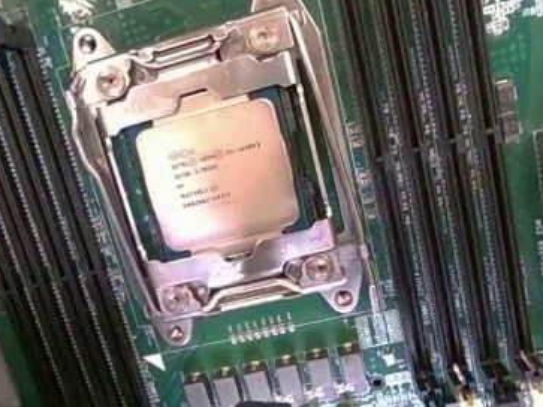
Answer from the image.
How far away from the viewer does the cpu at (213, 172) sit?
17 cm
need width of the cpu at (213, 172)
4 cm
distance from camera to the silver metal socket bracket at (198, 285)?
19 cm
